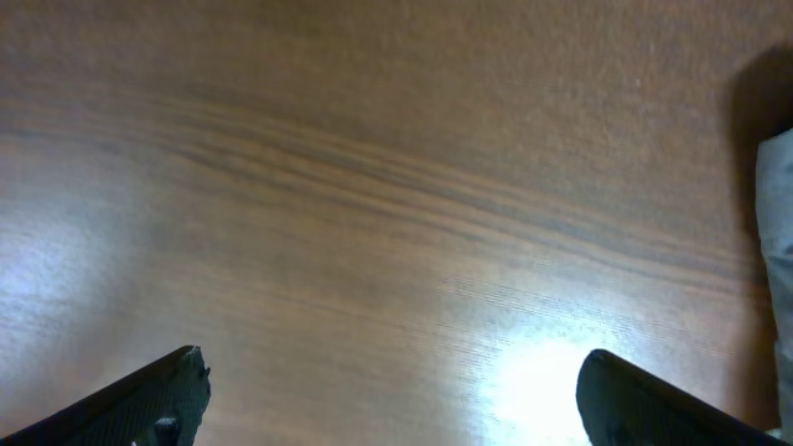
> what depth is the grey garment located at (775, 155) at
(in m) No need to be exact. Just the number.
0.20
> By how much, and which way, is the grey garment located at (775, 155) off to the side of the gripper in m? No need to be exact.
right 0.19
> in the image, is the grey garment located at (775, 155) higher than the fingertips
yes
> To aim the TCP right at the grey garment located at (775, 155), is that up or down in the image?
up
